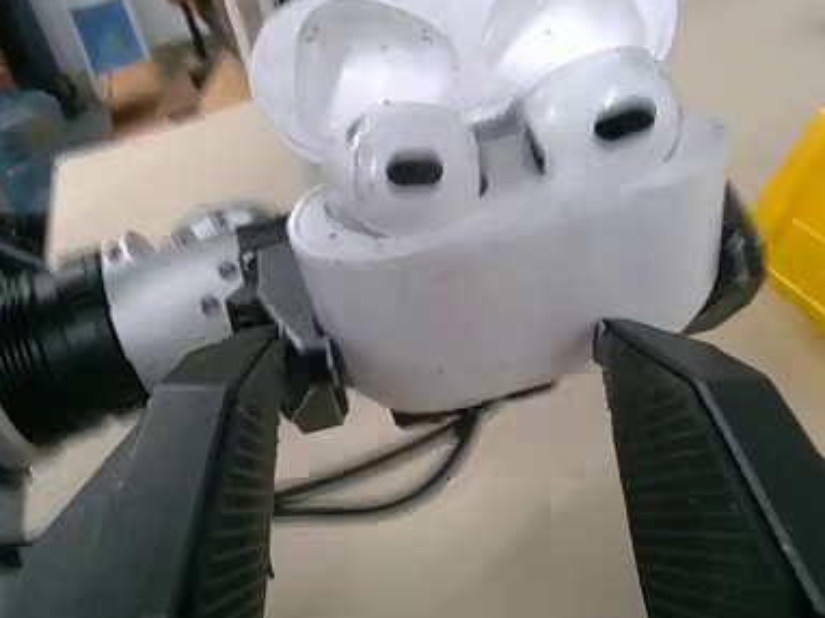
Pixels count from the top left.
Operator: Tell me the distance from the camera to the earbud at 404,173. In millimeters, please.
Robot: 98 mm
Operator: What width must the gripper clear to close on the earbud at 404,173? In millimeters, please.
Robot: 19 mm
